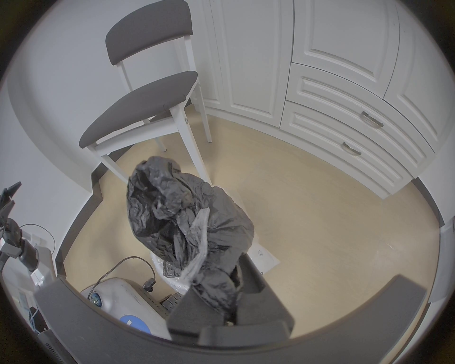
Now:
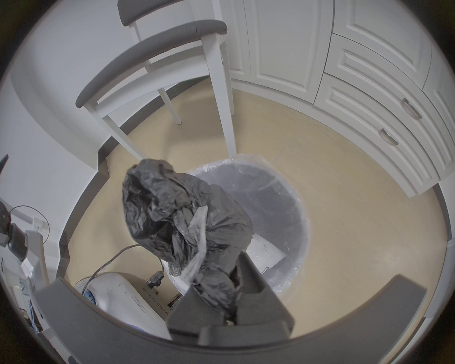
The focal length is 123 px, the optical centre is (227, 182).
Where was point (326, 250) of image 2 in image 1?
[292, 255]
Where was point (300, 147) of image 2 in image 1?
[267, 169]
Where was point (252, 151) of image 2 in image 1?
[225, 175]
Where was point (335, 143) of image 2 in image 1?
[300, 160]
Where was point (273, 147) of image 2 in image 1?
[243, 171]
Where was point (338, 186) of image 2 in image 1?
[301, 199]
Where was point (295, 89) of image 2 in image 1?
[263, 116]
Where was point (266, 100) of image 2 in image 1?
[240, 126]
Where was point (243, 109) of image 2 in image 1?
[220, 136]
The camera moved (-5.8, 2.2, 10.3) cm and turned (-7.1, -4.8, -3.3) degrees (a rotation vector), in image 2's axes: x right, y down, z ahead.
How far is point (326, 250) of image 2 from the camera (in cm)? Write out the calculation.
Same point in image 1: (292, 255)
Lens distortion: too large to triangulate
Estimated depth ≈ 30.3 cm
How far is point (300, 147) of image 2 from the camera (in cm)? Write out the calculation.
Same point in image 1: (267, 169)
Lens distortion: too large to triangulate
Estimated depth ≈ 48.3 cm
